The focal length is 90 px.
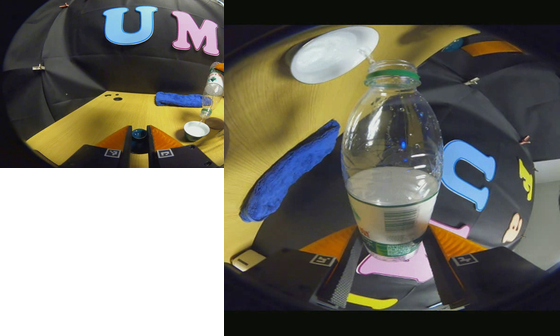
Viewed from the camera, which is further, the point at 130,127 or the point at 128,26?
the point at 128,26

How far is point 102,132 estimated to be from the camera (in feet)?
0.881

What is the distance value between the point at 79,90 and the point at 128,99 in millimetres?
398

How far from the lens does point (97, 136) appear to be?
24.8 centimetres

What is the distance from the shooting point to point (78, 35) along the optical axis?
1.771 ft

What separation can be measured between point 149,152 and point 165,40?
1.809ft

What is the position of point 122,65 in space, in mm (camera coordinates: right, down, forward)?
(58, -131, 567)

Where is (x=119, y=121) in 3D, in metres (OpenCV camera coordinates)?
(0.021, 0.162, 0.330)

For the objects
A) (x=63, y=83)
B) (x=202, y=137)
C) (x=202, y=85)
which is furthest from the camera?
(x=63, y=83)

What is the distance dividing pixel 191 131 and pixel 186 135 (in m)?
0.021

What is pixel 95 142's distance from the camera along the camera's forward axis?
218 millimetres

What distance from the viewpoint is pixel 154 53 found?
0.463 meters

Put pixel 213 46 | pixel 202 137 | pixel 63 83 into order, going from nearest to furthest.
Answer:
1. pixel 202 137
2. pixel 213 46
3. pixel 63 83

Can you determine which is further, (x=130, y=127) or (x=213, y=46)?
(x=213, y=46)

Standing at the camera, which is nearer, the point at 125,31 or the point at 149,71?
the point at 125,31

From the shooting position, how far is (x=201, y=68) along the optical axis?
366 millimetres

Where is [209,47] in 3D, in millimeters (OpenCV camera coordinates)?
(544, -262, 280)

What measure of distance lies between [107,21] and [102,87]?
529 millimetres

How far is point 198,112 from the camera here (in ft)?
0.921

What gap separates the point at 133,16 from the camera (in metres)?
0.396

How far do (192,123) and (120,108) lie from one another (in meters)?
0.328

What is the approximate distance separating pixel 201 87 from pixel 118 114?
0.572 m

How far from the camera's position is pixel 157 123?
0.291 m
